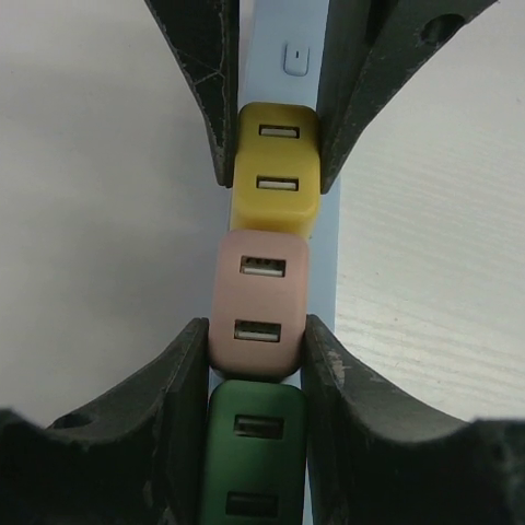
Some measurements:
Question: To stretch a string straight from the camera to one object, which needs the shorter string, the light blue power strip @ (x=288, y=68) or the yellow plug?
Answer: the yellow plug

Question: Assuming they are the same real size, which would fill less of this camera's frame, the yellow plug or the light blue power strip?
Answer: the light blue power strip

